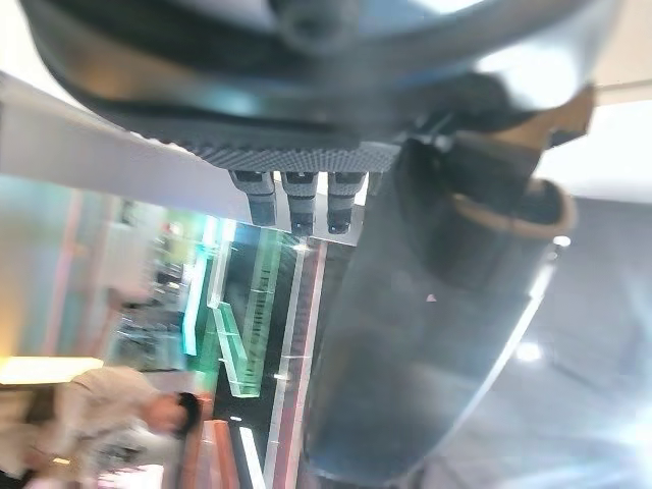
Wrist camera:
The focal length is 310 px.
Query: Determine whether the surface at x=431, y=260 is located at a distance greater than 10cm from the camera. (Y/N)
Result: N
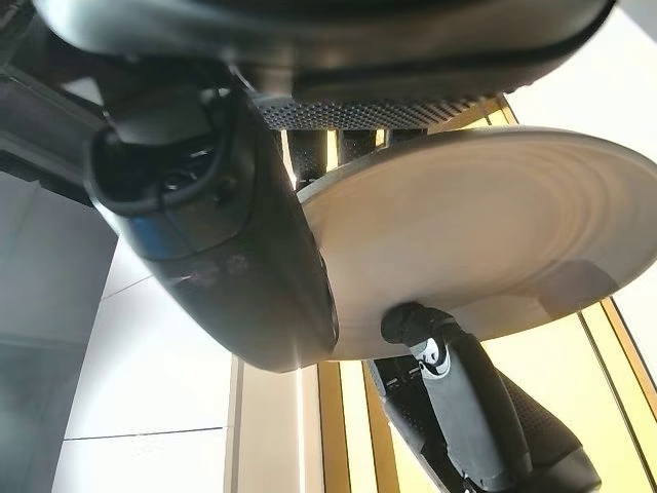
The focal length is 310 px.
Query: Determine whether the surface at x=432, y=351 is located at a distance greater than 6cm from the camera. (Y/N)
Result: Y
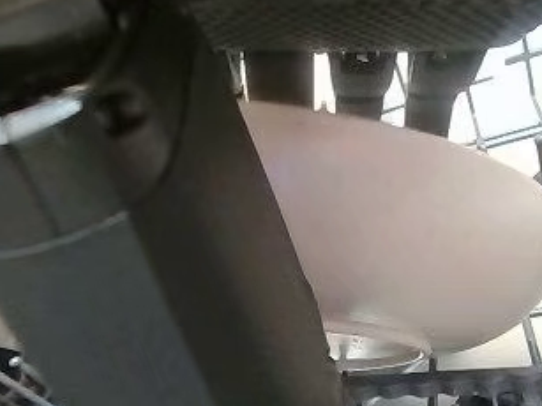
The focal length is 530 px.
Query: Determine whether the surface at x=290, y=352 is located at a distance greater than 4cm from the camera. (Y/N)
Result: Y
